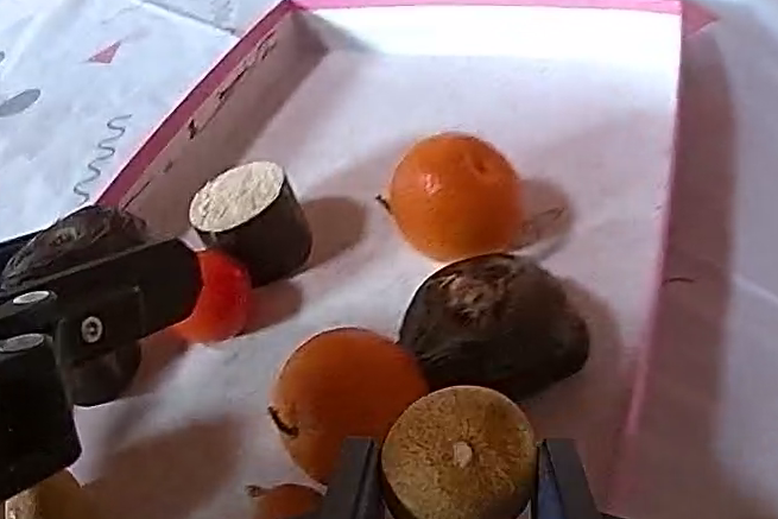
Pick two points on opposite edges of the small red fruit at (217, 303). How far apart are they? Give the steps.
Physical size ≈ 2.7 cm
Endpoints: (203, 343), (234, 260)
Size in pixels = √((234 − 203)² + (343 − 260)²) = 89 px
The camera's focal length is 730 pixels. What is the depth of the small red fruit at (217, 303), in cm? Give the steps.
Depth = focal length × physical size / size in pixels = 730 × 2.7 / 89 = 22.1 cm
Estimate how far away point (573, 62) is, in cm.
28.7
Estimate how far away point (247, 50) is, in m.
0.308
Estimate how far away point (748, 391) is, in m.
0.185
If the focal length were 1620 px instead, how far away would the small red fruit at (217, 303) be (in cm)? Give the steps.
Depth = focal length × physical size / size in pixels = 1620 × 2.7 / 89 = 49.1 cm
